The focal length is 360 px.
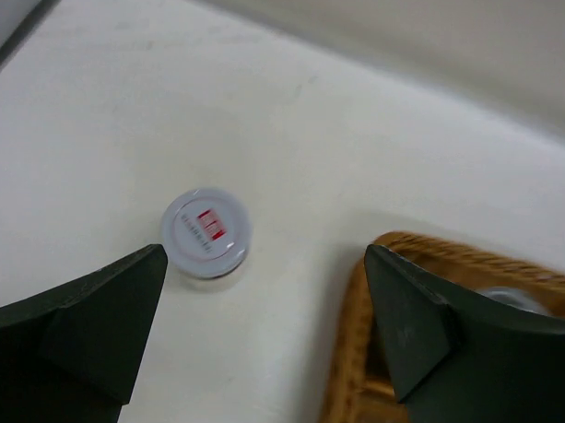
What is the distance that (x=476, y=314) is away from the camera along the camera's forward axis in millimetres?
74

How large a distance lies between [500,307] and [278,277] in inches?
10.23

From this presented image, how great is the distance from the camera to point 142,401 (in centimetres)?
28.3

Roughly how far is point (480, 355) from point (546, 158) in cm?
46.3

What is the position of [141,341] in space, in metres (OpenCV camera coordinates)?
(-0.050, 0.046, 0.124)

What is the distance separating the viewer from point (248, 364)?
30.4 cm

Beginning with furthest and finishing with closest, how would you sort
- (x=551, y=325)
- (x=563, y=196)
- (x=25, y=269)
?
(x=563, y=196)
(x=25, y=269)
(x=551, y=325)

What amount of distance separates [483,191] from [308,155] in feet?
0.649

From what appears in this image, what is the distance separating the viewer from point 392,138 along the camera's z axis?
402 mm

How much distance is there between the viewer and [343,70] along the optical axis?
0.425m

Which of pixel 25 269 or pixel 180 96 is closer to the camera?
pixel 25 269

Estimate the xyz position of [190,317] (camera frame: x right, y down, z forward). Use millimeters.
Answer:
(-80, 92, 310)

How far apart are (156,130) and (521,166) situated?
0.409 metres

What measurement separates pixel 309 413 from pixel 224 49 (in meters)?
0.384

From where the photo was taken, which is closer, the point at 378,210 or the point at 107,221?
the point at 107,221

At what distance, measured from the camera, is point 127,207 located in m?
0.334

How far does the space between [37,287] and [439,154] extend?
0.420 metres

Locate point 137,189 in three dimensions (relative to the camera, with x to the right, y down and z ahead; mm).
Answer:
(-139, -21, 341)

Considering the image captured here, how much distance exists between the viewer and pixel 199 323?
309mm

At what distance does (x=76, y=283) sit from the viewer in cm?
10.0

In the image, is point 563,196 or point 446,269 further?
point 563,196

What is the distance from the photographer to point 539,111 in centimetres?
44.7

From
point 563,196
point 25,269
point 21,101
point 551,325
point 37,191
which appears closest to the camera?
point 551,325
